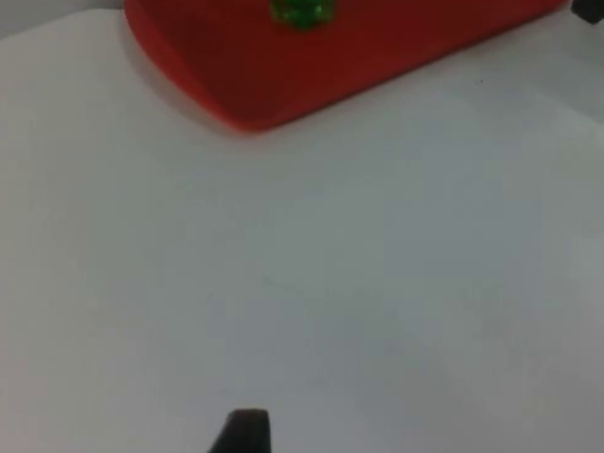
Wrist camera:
Next: depth of the surface at (x=308, y=145) minus depth of the surface at (x=27, y=349).
[A] 230 mm
[B] 116 mm
[C] 458 mm
[D] 910 mm
B
i need the depth for the surface at (x=498, y=116)
[A] 608 mm
[B] 960 mm
A
i need the depth for the surface at (x=67, y=14)
[A] 733 mm
[B] 1173 mm
A
The surface at (x=305, y=141) is how far from the surface at (x=308, y=145)?
6 mm
From the camera, how far is the surface at (x=305, y=141)?
[A] 423 mm
[B] 601 mm
B
How far is the surface at (x=483, y=270) from me, looking through this camera?
[A] 507 mm
[B] 238 mm
A
What's the range from the camera to the surface at (x=349, y=358)?
[A] 325 mm
[B] 668 mm
[C] 466 mm
C
